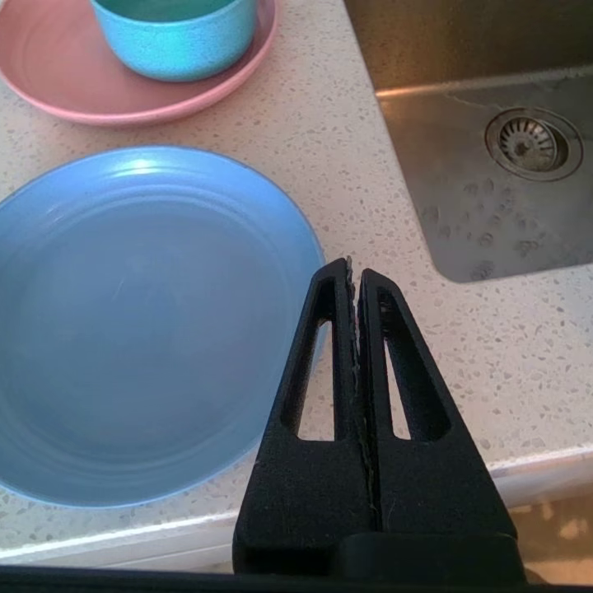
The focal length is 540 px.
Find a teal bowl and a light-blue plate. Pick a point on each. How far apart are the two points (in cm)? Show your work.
Teal bowl: at (173, 34), depth ≈ 33.3 cm
Light-blue plate: at (122, 321), depth ≈ 29.5 cm
Difference in the image plane ≈ 17.9 cm
Depth difference = 33.3 − 29.5 = 3.8 cm
Straight-line distance = √(difference in the image plane² + depth difference²) = √(17.9² + 3.8²) = 18.3 cm
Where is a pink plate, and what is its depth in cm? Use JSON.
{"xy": [57, 65], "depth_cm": 38.7}
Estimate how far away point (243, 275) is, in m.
0.302
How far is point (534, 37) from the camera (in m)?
0.649
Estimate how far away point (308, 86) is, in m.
0.389
